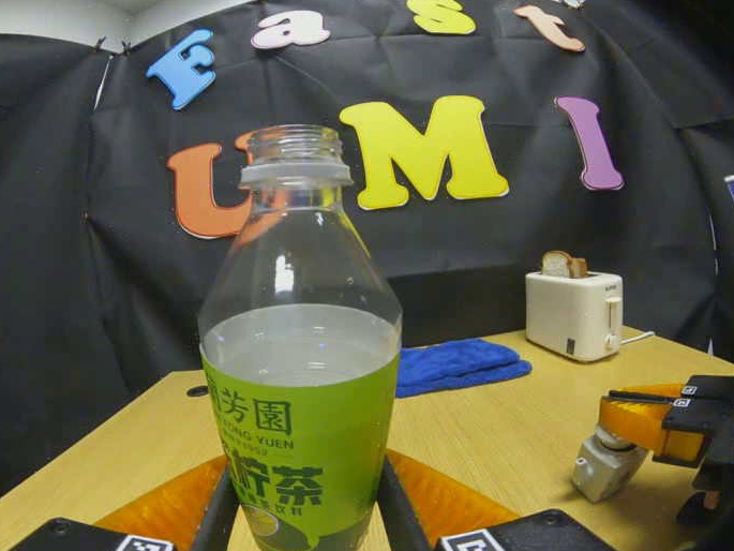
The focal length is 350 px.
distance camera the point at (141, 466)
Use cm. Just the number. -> 26.4
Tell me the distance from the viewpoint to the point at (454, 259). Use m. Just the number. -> 0.663
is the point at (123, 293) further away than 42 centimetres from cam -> yes
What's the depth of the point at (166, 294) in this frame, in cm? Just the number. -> 66.4
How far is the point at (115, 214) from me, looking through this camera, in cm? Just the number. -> 63.9
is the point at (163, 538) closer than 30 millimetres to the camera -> no
